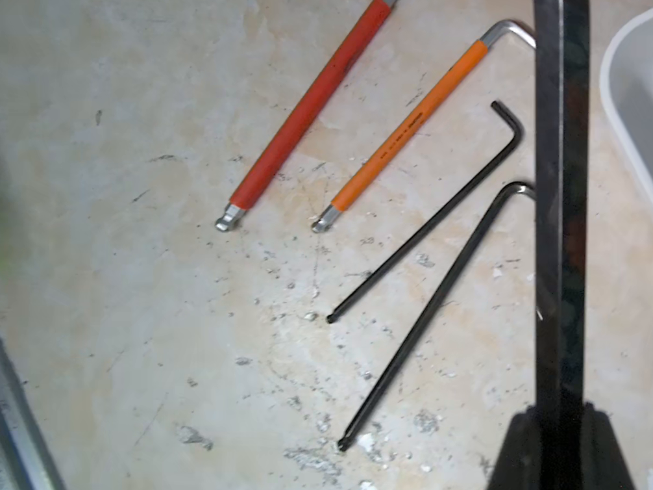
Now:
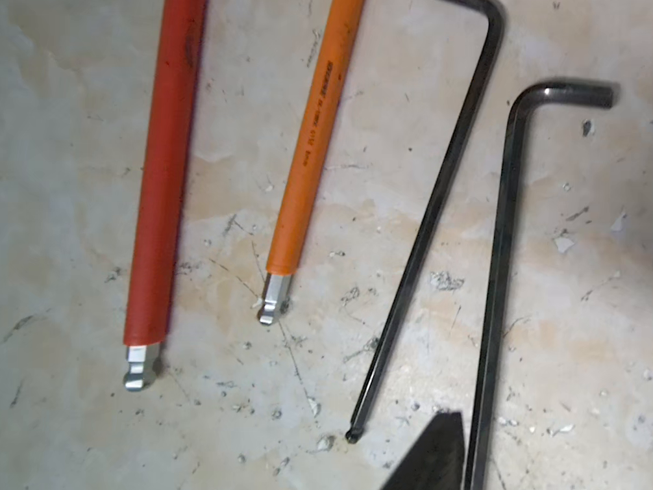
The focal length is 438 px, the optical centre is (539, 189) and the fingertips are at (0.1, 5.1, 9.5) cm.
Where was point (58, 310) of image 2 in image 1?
[192, 161]
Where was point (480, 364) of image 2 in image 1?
[420, 315]
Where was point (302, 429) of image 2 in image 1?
[301, 302]
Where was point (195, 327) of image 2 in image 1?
[269, 212]
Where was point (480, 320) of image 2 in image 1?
[433, 290]
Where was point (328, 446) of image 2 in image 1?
[312, 319]
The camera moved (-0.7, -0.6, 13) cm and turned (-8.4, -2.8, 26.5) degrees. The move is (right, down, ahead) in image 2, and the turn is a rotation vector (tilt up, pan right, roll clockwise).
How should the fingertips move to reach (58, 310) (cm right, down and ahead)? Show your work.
In image 1: (192, 161)
Lens distortion: small
Without the rotation = (192, 161) rotated by (8.4, 2.8, -26.5) degrees = (235, 248)
Parallax in x = 235 − 58 = 177 px
Pixels from centre = 235 − 539 = -304 px
Depth = (focal length × move right − pixels from centre × move ahead) / parallax = (438 × (-0.7) − (-304) × 13) / 177 = (-306.6 − (-3952)) / 177 = 3645.4 / 177 = 20.6 cm
Right of the camera ≈ -22.8 cm
Down from the camera ≈ 5.3 cm
From the fingertips = (right, down, depth) − fingertips = (-22.8, 5.3, 20.6) − (0.1, 5.1, 9.5) = (-22.9, 0.2, 11.1) cm
Would closing now pinch that exact spot? no
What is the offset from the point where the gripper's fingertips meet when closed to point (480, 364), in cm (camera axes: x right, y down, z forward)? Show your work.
In image 1: (420, 315)
Lens distortion: small
Without the rotation = (420, 315) rotated by (8.4, 2.8, -26.5) degrees = (497, 282)
Parallax in y = 282 − 364 = -82 px
Pixels from centre = 282 − 189 = 93 px
Depth = (focal length × move down − pixels from centre × move ahead) / parallax = (438 × (-0.6) − 93 × 13) / (-82) = (-262.8 − 1209) / (-82) = -1471.8 / (-82) = 17.9 cm
Right of the camera ≈ -2.4 cm
Down from the camera ≈ 6.7 cm
From the fingertips = (right, down, depth) − fingertips = (-2.4, 6.7, 17.9) − (0.1, 5.1, 9.5) = (-2.5, 1.6, 8.4) cm
Would closing now pinch that exact spot? no
